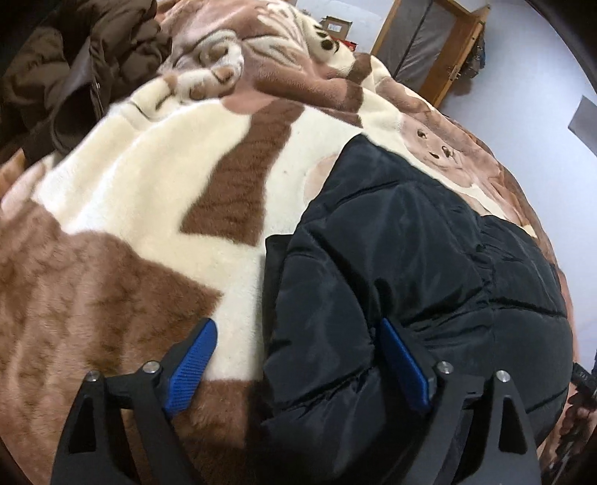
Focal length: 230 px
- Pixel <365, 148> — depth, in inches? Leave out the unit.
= 5.8
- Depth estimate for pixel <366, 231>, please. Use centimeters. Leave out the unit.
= 11.2
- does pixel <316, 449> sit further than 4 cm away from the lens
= yes
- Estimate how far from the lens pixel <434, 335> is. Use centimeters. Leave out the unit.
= 10.6
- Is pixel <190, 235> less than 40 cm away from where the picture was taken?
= yes
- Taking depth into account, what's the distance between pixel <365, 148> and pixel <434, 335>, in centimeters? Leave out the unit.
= 13.2
